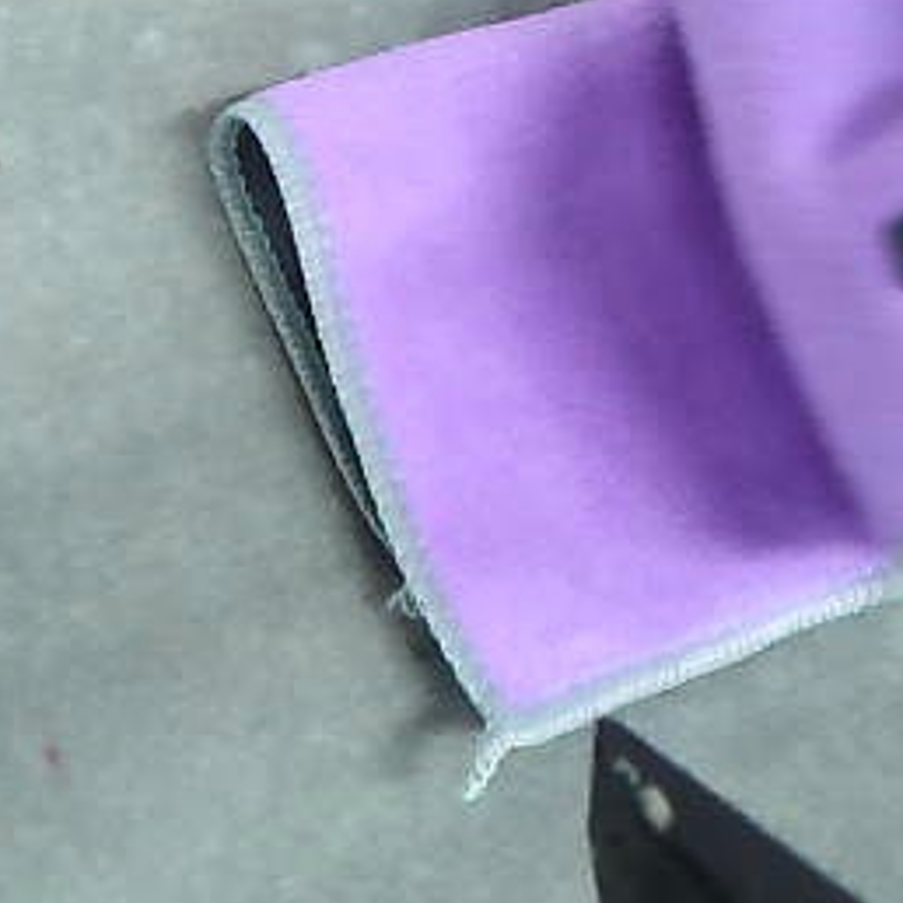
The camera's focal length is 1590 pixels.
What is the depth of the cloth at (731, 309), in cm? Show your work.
Actual size ~ 13.2 cm
Opposite edges: (589, 1), (866, 602)
Apparent size = sqrt((866 - 589)**2 + (602 - 1)**2) = 662 px
Depth = focal length * actual size / apparent size = 1590 * 13.2 / 662 = 31.7 cm
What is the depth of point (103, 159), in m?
0.312
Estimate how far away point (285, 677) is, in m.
0.286
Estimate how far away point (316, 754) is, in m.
0.283
